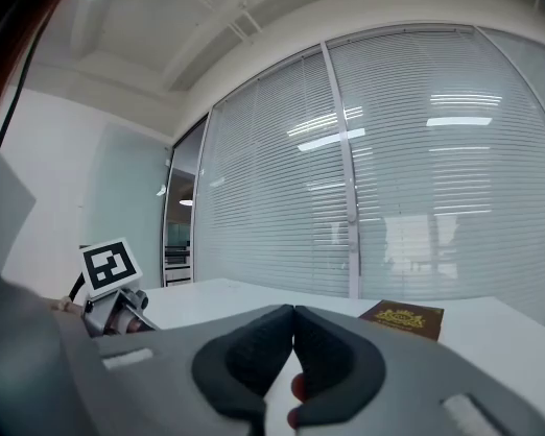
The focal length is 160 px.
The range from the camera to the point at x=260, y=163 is 33 in.
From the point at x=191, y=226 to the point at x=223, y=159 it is 22 in.
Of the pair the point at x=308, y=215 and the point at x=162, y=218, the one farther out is the point at x=162, y=218.
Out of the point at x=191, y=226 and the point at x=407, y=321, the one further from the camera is the point at x=191, y=226.
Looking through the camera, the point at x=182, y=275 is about 76 in away.
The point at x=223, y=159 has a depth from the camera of 42 in.
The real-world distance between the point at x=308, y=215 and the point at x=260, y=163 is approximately 16 in.
